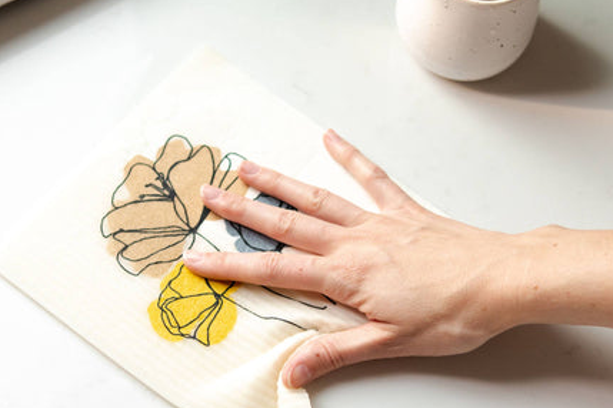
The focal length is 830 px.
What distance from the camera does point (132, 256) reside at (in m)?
0.62

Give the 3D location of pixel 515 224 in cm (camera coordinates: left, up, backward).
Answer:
(-16, -2, -65)

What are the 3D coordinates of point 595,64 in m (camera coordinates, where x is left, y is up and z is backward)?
(-0.24, 0.12, -0.71)

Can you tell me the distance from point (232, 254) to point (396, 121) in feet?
0.60

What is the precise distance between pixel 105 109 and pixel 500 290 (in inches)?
13.4

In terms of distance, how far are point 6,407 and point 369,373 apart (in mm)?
256

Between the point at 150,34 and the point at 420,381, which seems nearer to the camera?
the point at 420,381

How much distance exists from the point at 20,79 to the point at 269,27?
8.4 inches

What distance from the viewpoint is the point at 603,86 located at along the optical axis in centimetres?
70

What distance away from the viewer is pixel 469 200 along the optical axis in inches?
25.7

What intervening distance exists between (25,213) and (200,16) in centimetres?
23

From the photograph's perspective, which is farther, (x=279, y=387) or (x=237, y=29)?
(x=237, y=29)

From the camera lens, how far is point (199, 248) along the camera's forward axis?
0.62 m

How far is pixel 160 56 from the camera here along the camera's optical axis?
693 mm

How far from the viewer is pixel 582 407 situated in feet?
1.95

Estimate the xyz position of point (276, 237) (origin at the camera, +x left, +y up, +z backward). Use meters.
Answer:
(0.02, -0.03, -0.62)

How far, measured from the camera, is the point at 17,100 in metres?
0.67

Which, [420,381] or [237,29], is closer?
[420,381]

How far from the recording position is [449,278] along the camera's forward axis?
584 mm

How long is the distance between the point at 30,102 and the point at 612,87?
483mm

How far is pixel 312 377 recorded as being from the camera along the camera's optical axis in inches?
22.8
